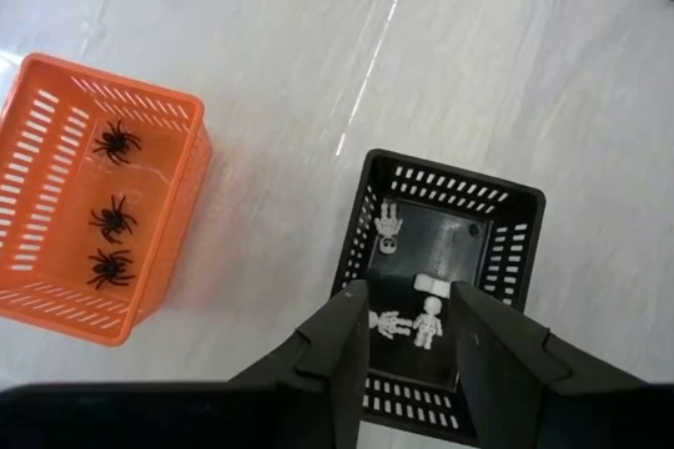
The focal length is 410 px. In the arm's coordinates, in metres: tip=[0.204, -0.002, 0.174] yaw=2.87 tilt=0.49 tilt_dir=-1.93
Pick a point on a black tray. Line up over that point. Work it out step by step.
Black tray: at (518, 255)
Going straight down, the gripper lands at: (379, 291)
Offset right in the image ≈ 0.084 m
Offset up in the image ≈ 0.022 m
Image right, in the arm's axes = (cos(yaw), sin(yaw)) = (cos(2.87), sin(2.87)) = (-0.963, 0.268)
Image up, in the arm's axes = (-sin(yaw), cos(yaw)) = (-0.268, -0.963)
Move = offset right × image right + offset up × image up = 0.084 × (-0.963, 0.268) + 0.022 × (-0.268, -0.963) = (-0.087, 0.001) m
New position = tip + move = (0.204, -0.002) + (-0.087, 0.001) = (0.117, -0.001) m
Distance to move = √((-0.087)² + 0.001²) = 0.087 m
Lined up to begin with (within 0.02 m)? 0.087 ≥ 0.02, so no
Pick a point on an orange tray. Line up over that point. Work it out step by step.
Orange tray: at (46, 311)
Going straight down, the gripper lands at: (379, 291)
Offset right in the image ≈ -0.198 m
Offset up in the image ≈ -0.009 m
Image right, in the arm's axes = (cos(yaw), sin(yaw)) = (cos(2.87), sin(2.87)) = (-0.963, 0.268)
Image up, in the arm's axes = (-sin(yaw), cos(yaw)) = (-0.268, -0.963)
Move = offset right × image right + offset up × image up = -0.198 × (-0.963, 0.268) + (-0.009) × (-0.268, -0.963) = (0.193, -0.044) m
New position = tip + move = (0.204, -0.002) + (0.193, -0.044) = (0.397, -0.046) m
Distance to move = √(0.193² + (-0.044)²) = 0.198 m
Lined up to begin with (within 0.02 m)? 0.198 ≥ 0.02, so no
